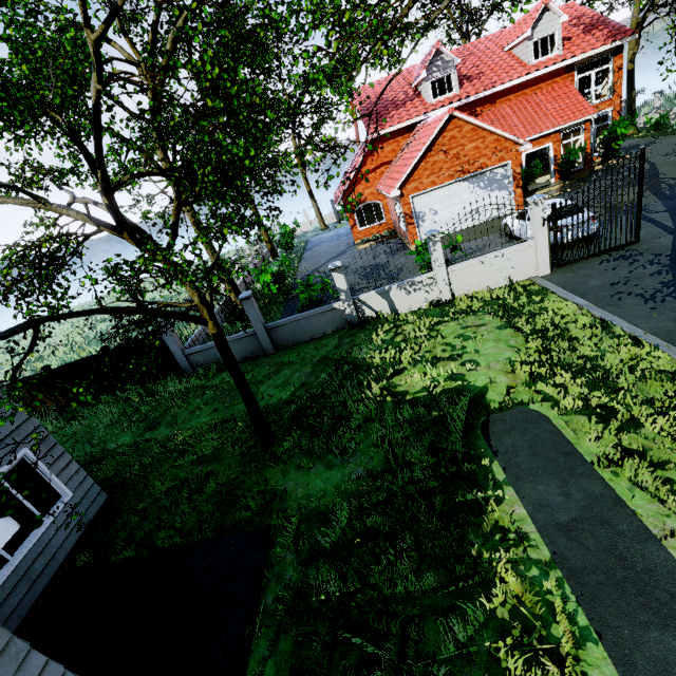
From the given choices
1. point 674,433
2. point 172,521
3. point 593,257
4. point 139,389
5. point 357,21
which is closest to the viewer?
point 674,433

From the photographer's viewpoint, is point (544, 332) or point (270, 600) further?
point (544, 332)

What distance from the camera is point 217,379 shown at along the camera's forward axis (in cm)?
1194

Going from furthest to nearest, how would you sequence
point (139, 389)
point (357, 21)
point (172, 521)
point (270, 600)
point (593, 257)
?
1. point (139, 389)
2. point (593, 257)
3. point (357, 21)
4. point (172, 521)
5. point (270, 600)

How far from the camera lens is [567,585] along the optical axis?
160 inches

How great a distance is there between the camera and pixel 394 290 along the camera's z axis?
11.7 m

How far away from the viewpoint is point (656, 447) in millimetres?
4977

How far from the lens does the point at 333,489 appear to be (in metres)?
6.11

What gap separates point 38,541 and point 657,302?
14.2 meters

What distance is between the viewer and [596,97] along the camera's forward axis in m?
21.7

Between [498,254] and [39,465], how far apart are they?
1312cm

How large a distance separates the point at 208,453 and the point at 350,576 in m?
4.97

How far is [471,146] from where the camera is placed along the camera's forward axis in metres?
16.4

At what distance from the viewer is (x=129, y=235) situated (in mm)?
5570

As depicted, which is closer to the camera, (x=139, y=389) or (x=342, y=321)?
(x=342, y=321)

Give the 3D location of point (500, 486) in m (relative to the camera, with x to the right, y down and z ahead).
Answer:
(2.60, 2.38, 5.41)

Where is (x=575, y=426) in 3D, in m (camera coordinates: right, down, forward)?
(4.15, 1.55, 5.92)

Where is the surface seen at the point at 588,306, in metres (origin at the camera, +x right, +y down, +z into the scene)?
(6.72, -0.83, 9.05)

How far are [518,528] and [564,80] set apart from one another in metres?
26.3

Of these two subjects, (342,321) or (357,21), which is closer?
(357,21)

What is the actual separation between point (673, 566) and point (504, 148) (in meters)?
17.8

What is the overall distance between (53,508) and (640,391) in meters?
11.2

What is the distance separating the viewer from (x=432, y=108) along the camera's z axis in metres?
20.2
